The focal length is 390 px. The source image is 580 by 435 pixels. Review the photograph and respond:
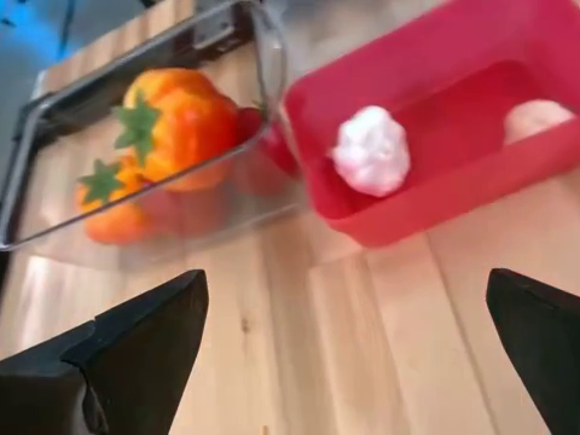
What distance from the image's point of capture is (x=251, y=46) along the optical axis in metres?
0.447

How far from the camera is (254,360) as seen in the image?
0.280 metres

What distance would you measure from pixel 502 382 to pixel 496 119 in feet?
0.594

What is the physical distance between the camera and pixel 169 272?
351mm

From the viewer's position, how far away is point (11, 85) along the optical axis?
2.928 meters

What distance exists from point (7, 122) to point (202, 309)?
127.38 inches

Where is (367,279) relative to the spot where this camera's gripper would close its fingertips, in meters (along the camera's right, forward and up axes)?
(0.038, 0.160, -0.023)

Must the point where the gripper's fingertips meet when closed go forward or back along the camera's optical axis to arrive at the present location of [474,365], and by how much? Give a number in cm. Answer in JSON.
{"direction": "forward", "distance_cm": 11.0}

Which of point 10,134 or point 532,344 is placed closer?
point 532,344

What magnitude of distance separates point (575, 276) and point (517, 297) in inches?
6.64

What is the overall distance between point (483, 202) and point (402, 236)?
0.188 feet

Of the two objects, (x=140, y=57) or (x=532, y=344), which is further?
(x=140, y=57)

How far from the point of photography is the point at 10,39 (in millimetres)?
3316

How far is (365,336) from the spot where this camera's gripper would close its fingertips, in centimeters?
15.9

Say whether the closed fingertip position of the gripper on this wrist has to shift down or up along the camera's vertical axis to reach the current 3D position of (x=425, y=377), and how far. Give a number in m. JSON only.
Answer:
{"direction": "down", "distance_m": 0.075}

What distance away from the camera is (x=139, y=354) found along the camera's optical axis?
7.5cm

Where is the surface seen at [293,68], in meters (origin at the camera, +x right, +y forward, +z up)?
(0.004, 0.400, 0.152)

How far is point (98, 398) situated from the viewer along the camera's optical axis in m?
0.064

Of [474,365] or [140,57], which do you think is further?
[140,57]

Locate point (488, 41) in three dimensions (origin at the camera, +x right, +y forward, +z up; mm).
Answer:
(147, 282, 130)

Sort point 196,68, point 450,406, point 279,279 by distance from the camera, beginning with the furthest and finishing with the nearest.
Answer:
point 196,68 → point 279,279 → point 450,406

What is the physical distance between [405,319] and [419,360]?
26 millimetres

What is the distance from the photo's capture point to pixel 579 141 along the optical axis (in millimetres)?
211

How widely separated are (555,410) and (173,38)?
1.653ft

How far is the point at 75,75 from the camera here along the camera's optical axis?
0.594 meters

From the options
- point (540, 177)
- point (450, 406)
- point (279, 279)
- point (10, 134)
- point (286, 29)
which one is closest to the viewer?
point (450, 406)

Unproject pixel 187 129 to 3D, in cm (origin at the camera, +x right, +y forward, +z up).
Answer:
(-6.1, 23.9, 5.2)
